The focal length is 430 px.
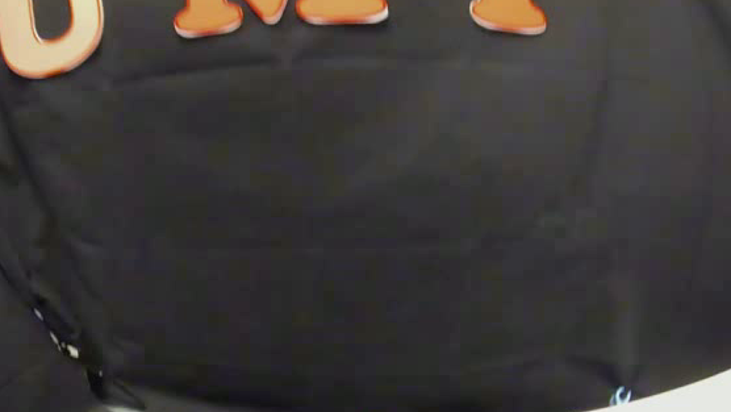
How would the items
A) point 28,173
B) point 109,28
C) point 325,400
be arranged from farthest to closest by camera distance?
point 325,400
point 28,173
point 109,28

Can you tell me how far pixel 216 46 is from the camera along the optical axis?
662 millimetres

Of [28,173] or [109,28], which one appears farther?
[28,173]

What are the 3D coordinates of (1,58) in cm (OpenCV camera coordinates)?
(-73.8, -41.6, 61.1)

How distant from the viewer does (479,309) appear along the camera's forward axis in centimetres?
85.8

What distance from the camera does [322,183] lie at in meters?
0.75

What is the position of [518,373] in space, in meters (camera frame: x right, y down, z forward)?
(0.408, 0.433, 0.922)

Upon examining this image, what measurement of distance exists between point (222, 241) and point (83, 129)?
15.23 inches

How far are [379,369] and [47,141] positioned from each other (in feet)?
3.06

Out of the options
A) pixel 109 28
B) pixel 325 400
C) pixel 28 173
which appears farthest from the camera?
pixel 325 400

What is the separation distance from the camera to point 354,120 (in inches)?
28.56

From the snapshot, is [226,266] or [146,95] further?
[226,266]

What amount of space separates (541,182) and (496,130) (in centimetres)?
14.5

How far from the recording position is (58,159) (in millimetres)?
697

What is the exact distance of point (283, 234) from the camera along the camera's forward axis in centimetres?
77.7

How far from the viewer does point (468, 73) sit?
28.22 inches

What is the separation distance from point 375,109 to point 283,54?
190 millimetres

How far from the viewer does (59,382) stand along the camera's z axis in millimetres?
760

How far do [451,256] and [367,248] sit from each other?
0.557ft

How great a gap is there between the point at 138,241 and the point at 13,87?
0.50 metres

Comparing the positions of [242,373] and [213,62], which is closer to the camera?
[213,62]

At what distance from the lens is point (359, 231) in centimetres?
78.6

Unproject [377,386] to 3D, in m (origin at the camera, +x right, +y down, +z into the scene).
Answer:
(0.052, 0.472, 0.915)
